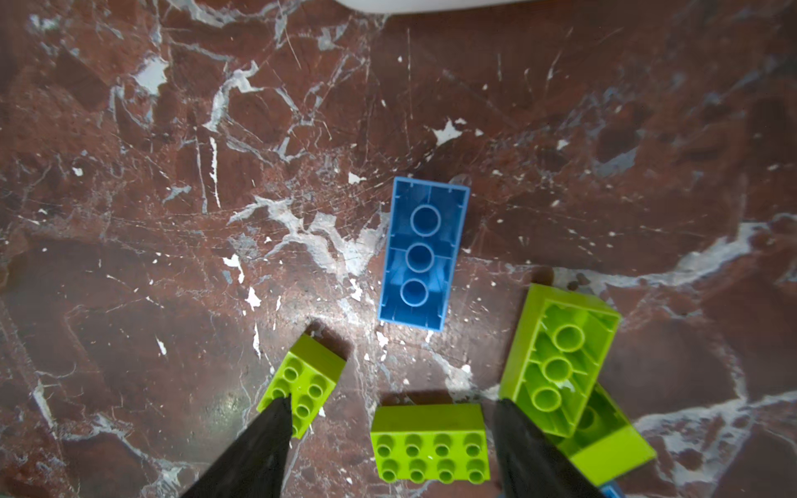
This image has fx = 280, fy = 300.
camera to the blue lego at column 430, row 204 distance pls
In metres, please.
about 0.122 m
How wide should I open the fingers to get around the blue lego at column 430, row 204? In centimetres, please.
about 3.2 cm
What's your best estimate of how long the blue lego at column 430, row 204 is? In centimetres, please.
about 6.4 cm
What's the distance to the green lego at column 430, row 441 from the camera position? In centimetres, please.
about 15.4 cm
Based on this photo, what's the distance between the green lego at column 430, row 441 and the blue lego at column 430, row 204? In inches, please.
about 4.8 in
